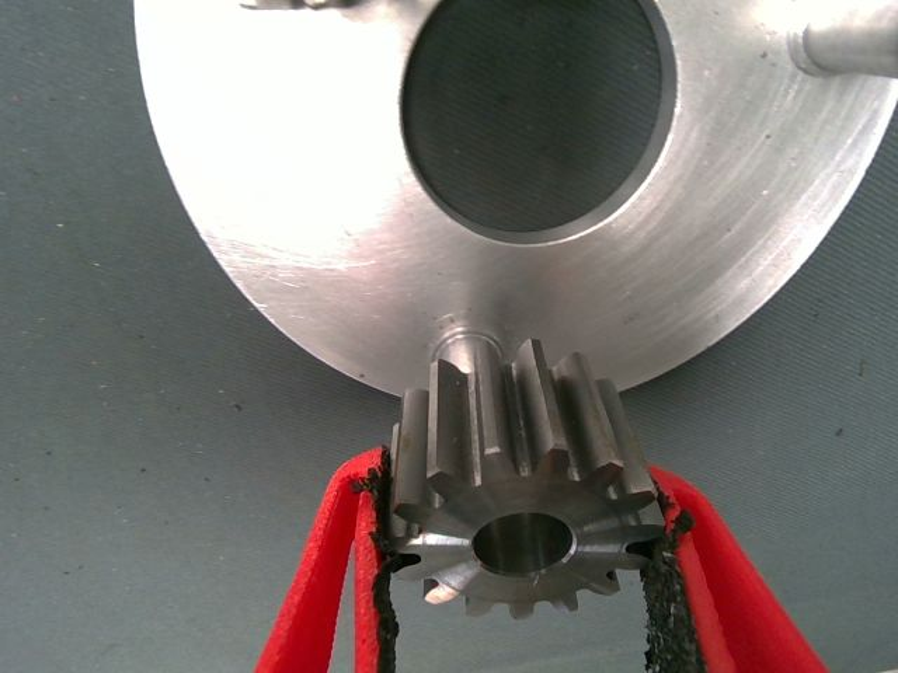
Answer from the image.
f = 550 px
Q1. What's the actual width across the steel planetary gear? Use a full sentence.
A1. The width across the steel planetary gear works out to 3.8 centimetres.

Q2. Work out how far the steel planetary gear is from the camera's viewpoint. Use a full sentence.
A2. The camera's distance to the steel planetary gear comes out to 7.4 centimetres.

